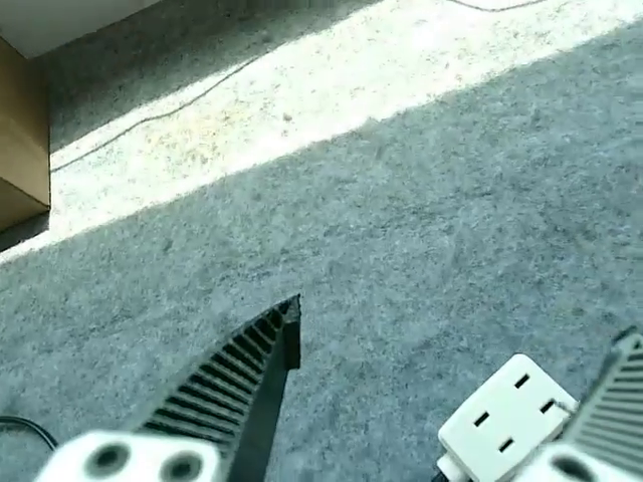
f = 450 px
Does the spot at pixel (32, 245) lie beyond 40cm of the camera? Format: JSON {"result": false}
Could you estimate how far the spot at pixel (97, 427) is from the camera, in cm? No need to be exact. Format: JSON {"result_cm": 24}
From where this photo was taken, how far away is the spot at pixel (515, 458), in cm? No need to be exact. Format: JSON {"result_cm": 17}
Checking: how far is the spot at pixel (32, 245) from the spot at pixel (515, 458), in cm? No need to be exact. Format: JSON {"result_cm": 31}
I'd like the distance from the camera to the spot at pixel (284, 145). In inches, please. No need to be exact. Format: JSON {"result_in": 11}
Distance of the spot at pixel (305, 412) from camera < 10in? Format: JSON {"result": true}
